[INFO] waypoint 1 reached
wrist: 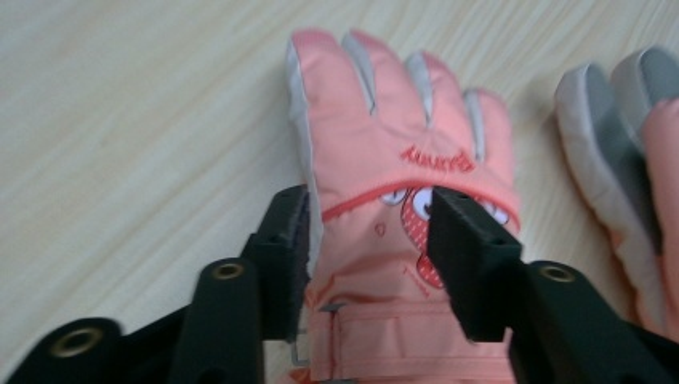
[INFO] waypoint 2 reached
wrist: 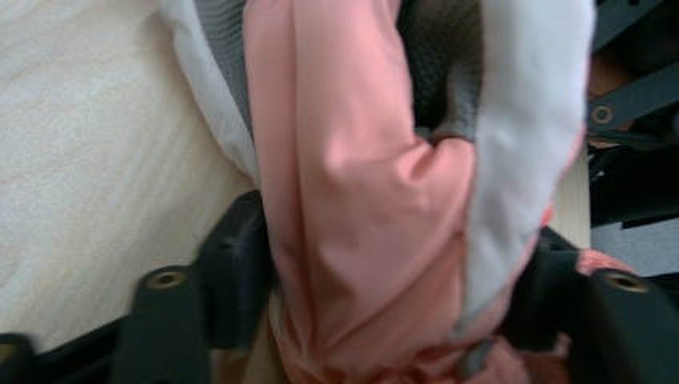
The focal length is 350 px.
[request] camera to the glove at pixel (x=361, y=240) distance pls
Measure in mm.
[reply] Roughly 62 millimeters from the viewpoint.
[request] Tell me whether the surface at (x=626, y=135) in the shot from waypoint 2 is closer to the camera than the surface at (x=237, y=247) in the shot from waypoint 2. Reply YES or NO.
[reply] NO
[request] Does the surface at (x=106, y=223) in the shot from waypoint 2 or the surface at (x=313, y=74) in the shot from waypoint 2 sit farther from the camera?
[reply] It's the surface at (x=106, y=223) in the shot from waypoint 2.
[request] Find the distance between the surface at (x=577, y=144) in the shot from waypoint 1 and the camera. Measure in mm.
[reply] I'd estimate 168 millimeters.
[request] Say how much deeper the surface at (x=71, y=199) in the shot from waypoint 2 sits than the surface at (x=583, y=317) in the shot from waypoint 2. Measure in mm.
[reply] Around 26 millimeters, I think.
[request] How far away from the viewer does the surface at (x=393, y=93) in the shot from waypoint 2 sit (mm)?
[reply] I'd estimate 60 millimeters.
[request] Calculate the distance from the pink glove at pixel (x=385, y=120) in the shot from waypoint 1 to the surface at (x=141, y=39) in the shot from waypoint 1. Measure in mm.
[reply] It comes to 161 millimeters.
